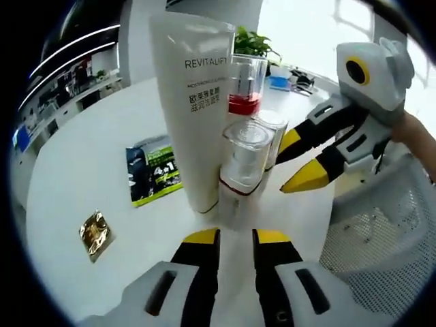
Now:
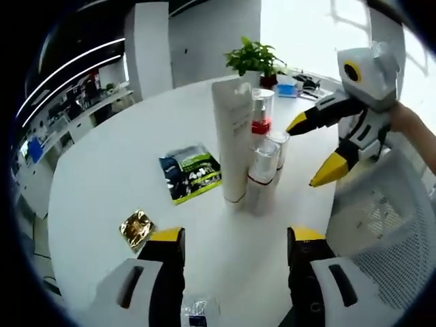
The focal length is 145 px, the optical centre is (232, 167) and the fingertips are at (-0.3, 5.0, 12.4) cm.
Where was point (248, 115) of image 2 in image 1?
[223, 81]
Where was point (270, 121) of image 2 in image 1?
[259, 99]
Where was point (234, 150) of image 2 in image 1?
[192, 134]
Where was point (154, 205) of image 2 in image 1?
[112, 206]
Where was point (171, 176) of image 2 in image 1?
[135, 171]
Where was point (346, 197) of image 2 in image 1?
[347, 206]
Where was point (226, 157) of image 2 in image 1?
[177, 142]
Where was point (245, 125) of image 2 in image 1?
[215, 96]
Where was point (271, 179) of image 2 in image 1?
[256, 185]
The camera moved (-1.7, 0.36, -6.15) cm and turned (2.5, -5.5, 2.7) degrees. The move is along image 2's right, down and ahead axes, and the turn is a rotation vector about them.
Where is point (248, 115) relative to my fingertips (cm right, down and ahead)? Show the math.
In image 1: (223, 81)
Lens distortion: too large to triangulate
Estimated depth ≈ 13.9 cm
Right of the camera ≈ 1.7 cm
Down from the camera ≈ -5.3 cm
Offset = (right, down, depth) − fingertips = (1.7, -5.3, 13.9) − (-0.3, 5.0, 12.4) = (2.0, -10.3, 1.5) cm
Is that point where the fingertips would close? no
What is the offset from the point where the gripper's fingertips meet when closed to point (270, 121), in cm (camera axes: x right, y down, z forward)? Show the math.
In image 1: (259, 99)
Lens distortion: too large to triangulate
Estimated depth ≈ 17.4 cm
Right of the camera ≈ 4.8 cm
Down from the camera ≈ -5.9 cm
Offset = (right, down, depth) − fingertips = (4.8, -5.9, 17.4) − (-0.3, 5.0, 12.4) = (5.1, -10.9, 5.0) cm
Is that point where the fingertips would close? no
